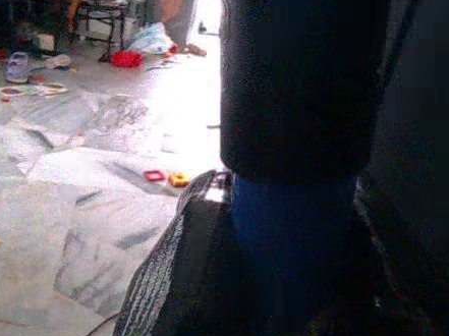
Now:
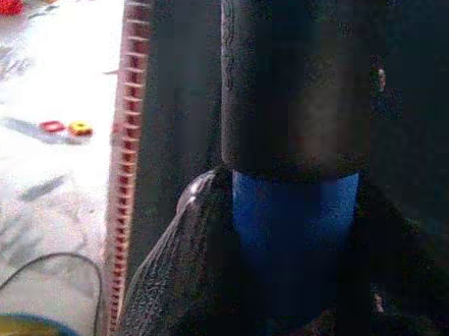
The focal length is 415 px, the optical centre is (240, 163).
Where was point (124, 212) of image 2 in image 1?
hidden
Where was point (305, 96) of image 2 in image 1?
moved
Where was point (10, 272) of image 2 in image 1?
[98, 321]
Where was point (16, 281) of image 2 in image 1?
[101, 332]
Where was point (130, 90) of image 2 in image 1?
hidden
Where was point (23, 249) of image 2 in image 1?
[112, 299]
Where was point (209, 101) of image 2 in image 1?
hidden
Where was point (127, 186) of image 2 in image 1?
hidden
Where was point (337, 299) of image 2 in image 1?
on the gripper
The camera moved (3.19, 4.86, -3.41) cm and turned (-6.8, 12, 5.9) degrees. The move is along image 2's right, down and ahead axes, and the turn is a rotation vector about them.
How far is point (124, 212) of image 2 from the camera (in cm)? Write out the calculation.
Match in image 1: hidden, so can't triangulate
Depth by eye ≈ 54.8 cm
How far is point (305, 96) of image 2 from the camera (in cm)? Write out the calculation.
Match in image 1: it moved, so can't triangulate
Depth by eye ≈ 5.7 cm
